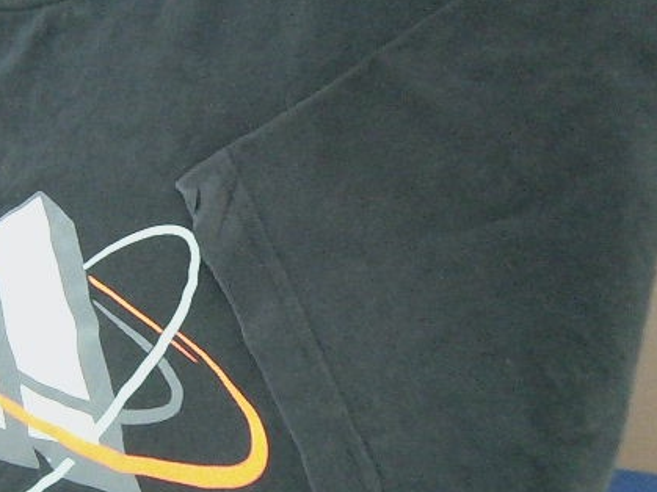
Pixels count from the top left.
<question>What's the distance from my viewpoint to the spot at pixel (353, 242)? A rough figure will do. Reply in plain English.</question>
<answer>The spot at pixel (353, 242) has a depth from the camera of 0.24 metres.</answer>
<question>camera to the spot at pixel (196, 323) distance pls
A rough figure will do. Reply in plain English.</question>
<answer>Looking through the camera, the spot at pixel (196, 323) is about 0.27 metres away.</answer>
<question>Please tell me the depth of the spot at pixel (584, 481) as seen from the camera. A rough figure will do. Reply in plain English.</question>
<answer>The estimated depth of the spot at pixel (584, 481) from the camera is 0.20 metres.</answer>
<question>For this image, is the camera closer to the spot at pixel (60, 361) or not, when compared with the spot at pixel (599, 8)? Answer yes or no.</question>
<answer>No</answer>
